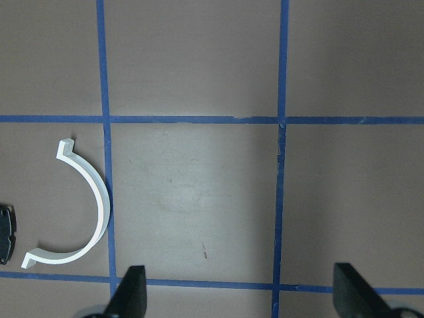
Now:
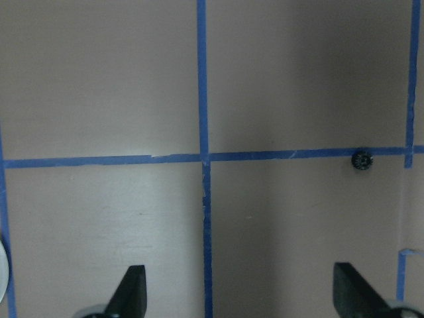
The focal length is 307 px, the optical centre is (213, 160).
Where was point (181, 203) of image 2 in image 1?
[258, 160]
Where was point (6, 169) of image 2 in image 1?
[111, 124]
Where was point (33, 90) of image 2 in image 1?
[138, 57]
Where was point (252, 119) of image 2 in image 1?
[327, 87]
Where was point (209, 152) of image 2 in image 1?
[286, 115]
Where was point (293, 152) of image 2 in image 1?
[362, 119]
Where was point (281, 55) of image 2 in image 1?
[358, 29]
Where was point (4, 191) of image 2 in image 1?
[110, 142]
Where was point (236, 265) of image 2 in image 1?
[302, 217]
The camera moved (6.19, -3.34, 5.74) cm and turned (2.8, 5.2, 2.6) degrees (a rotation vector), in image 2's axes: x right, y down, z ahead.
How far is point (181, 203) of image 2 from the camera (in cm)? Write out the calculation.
Same point in image 1: (258, 160)
Lens distortion: small
Corrected for the turn = (258, 160) rotated by (-2.8, -5.2, -2.6) degrees = (230, 174)
Parallax in x = 230 - 181 = 49 px
Pixels from centre = 230 - 213 = 17 px
Depth = (focal length * move right - pixels from centre * move ahead) / parallax = (307 * 6.19 - 17 * 5.74) / 49 = (1900.33 - 97.58) / 49 = 1802.75 / 49 = 36.8 cm
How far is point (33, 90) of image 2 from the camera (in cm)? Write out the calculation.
Same point in image 1: (138, 57)
Lens distortion: small
Corrected for the turn = (138, 57) rotated by (-2.8, -5.2, -2.6) degrees = (105, 75)
Parallax in x = 105 - 33 = 72 px
Pixels from centre = 105 - 213 = -108 px
Depth = (focal length * move right - pixels from centre * move ahead) / parallax = (307 * 6.19 - (-108) * 5.74) / 72 = (1900.33 - (-619.92)) / 72 = 2520.25 / 72 = 35.0 cm
